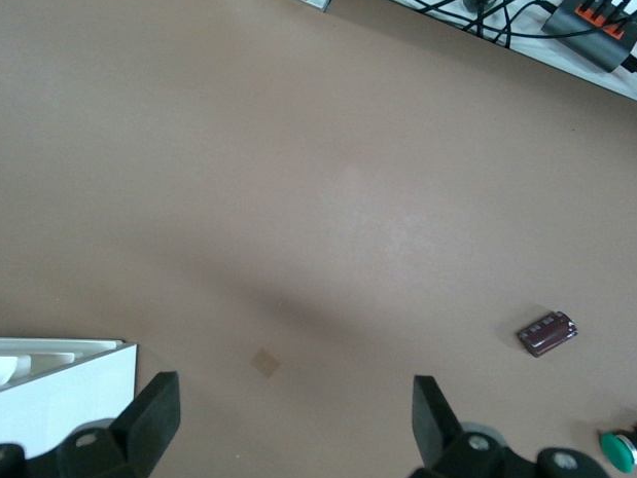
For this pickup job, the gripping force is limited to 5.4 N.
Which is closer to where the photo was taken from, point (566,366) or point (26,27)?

Point (566,366)

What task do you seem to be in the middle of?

You seem to be getting ready to pick up a small item from the beige surface.

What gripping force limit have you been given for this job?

The gripping force limit is 5.4 N.

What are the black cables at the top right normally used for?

Carrying power or data

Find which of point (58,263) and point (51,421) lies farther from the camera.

Point (58,263)

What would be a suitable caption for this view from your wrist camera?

Open black gripper fingers above a mostly bare beige surface with a few small items near the edges.

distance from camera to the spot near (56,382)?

Roughly 35.4 cm

